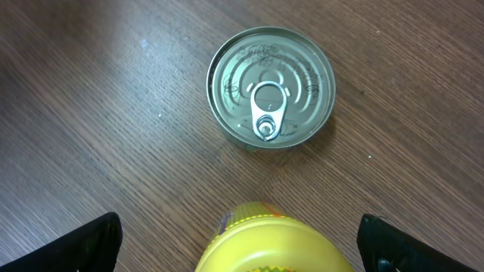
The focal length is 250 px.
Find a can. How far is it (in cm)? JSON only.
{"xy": [271, 87], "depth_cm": 14.5}
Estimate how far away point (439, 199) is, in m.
0.166
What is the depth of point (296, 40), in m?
0.150
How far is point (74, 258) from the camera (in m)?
0.069
